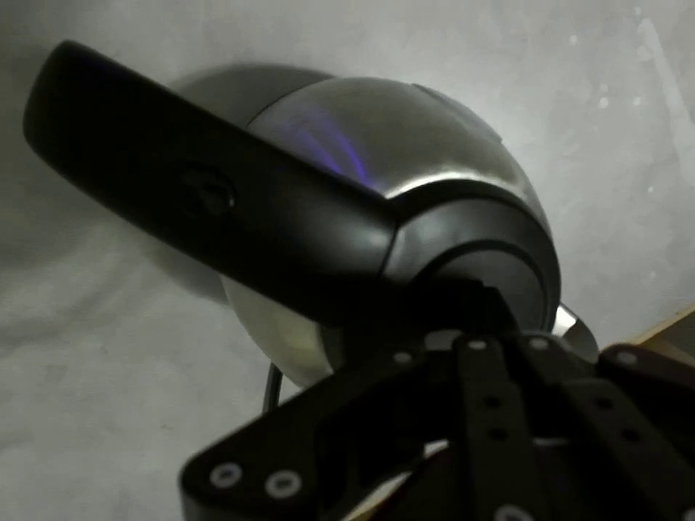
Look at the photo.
**Question:** Checking: how far is the lid at <510, 270> from my camera right now, in millimeters? Number only.
**Answer:** 159

**Question:** I'd like the distance from the camera to the spot at pixel <130, 422>. (Unit: millimeters) Number only.
**Answer:** 401

**Question:** Estimate the distance from the camera to the spot at pixel <564, 441>. (Unit: millimeters) Number only.
**Answer:** 95

**Question:** What is the distance between the lid at <510, 270> and the spot at pixel <650, 67>, measured point to point, in millimeters? Number only.
**Answer:** 331

